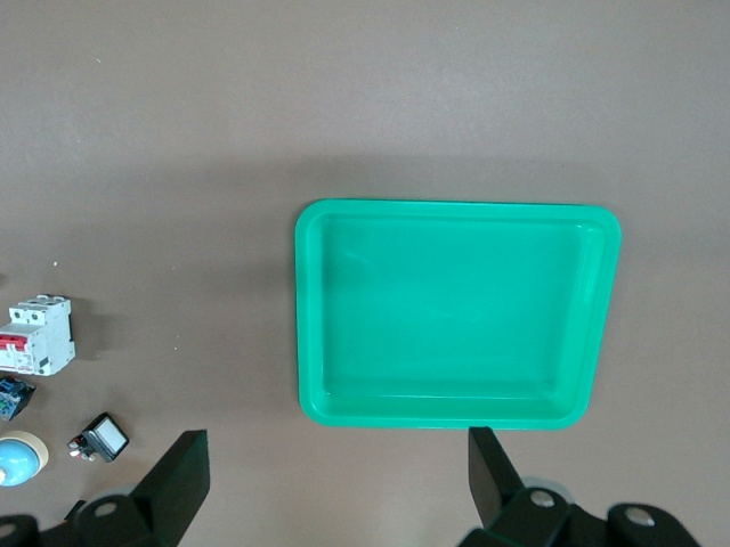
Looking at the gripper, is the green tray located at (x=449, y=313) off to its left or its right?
Going by the photo, right.
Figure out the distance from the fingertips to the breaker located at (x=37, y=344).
0.435 m in a straight line.
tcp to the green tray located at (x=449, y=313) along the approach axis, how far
That'd be 0.332 m.
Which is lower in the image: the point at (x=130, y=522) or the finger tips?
The point at (x=130, y=522) is lower in the image.
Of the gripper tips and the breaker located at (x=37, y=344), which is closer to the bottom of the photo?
The gripper tips are nearer the bottom of the photo than the breaker located at (x=37, y=344).
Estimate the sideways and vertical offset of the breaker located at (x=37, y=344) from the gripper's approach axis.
Go 0.326 m to the left and 0.044 m down.
